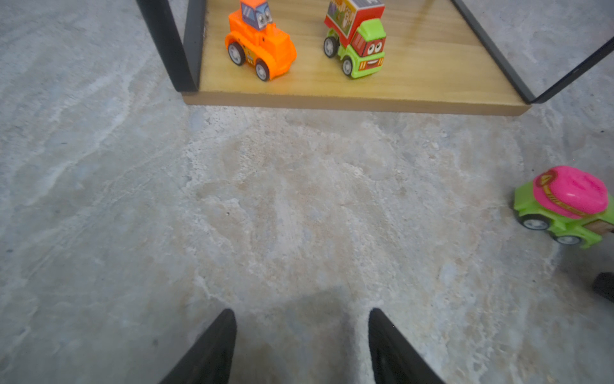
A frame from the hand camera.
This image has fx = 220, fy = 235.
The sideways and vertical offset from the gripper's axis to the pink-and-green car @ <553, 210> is 15.3 cm to the right and 2.3 cm up.
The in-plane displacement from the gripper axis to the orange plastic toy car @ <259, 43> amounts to 2.6 cm to the left and 10.8 cm up.
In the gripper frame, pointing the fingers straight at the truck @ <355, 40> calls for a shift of 4.0 cm to the right and 11.1 cm up.
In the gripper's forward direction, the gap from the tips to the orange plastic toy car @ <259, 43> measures 10.6 cm.
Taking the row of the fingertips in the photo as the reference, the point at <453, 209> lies above it.
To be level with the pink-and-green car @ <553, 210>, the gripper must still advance 5.0 cm.
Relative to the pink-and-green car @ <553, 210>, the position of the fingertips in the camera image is lower.
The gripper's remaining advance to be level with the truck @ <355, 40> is 12.1 cm.
